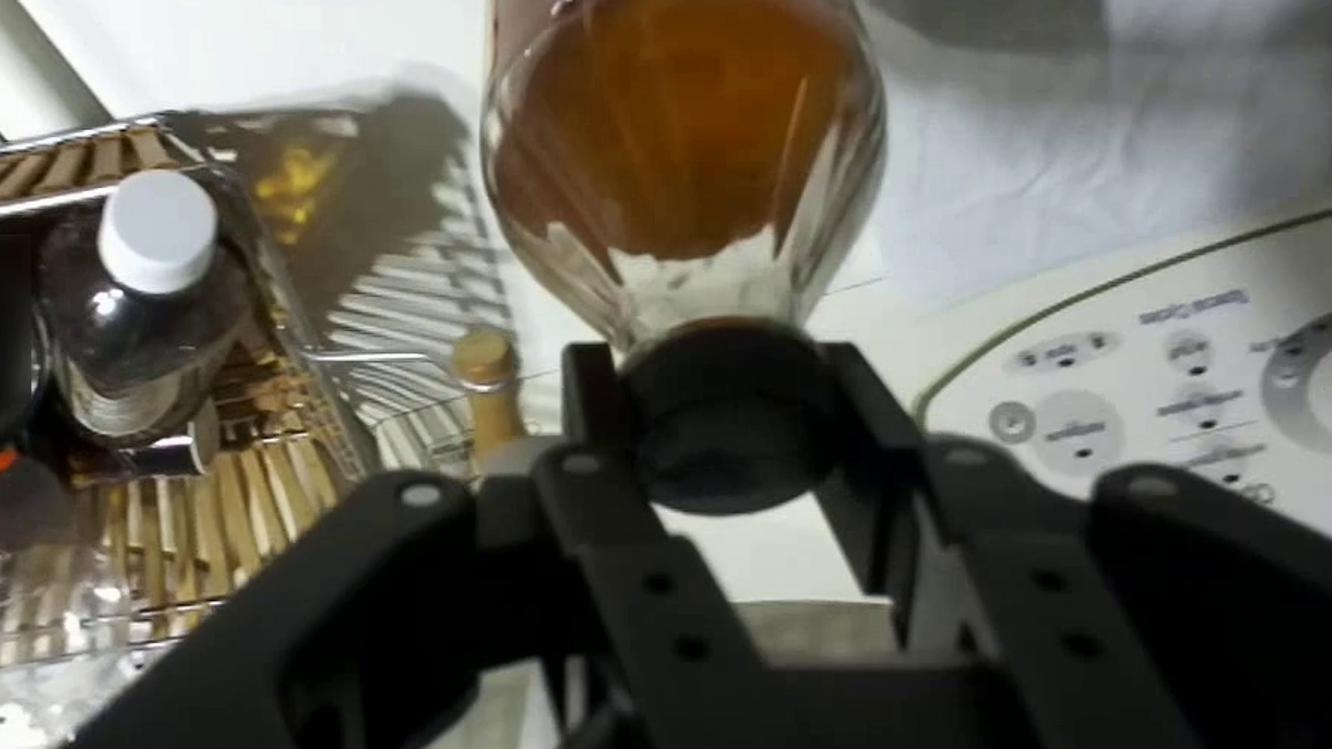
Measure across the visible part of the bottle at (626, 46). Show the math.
Actual span ≈ 6.1 cm
Endpoints: (489, 46), (864, 46)
Span in pixels = 864 - 489 = 375 px
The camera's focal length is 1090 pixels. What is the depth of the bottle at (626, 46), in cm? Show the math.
Depth = focal length × actual span / span in pixels = 1090 × 6.1 / 375 = 17.7 cm
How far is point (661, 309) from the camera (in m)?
0.162
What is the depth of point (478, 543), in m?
0.120
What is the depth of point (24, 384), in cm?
39.7
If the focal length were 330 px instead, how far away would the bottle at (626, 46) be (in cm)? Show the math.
Depth = focal length × actual span / span in pixels = 330 × 6.1 / 375 = 5.4 cm
